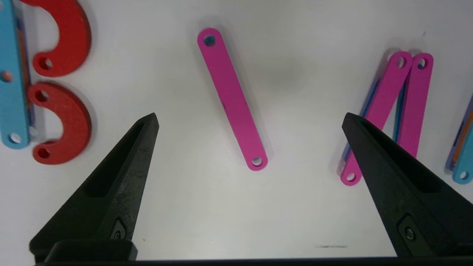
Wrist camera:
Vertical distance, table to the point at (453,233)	163mm.
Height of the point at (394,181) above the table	141mm.
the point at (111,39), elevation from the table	0mm.
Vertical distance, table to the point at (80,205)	146mm.
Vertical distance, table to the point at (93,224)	152mm.
